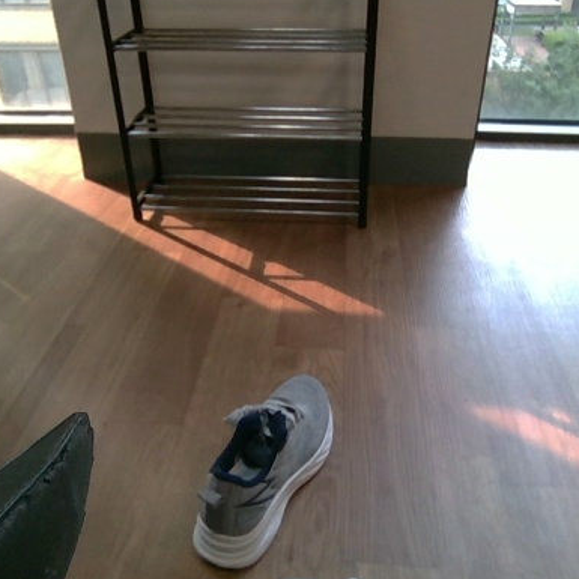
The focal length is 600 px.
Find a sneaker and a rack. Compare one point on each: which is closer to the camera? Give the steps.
Sneaker: at (278, 447), depth ≈ 62.0 cm
Rack: at (328, 196), depth ≈ 138.2 cm
Depths: 62.0 < 138.2
Closer: sneaker
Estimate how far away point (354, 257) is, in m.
1.140
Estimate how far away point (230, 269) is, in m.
1.104
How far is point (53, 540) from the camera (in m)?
0.085
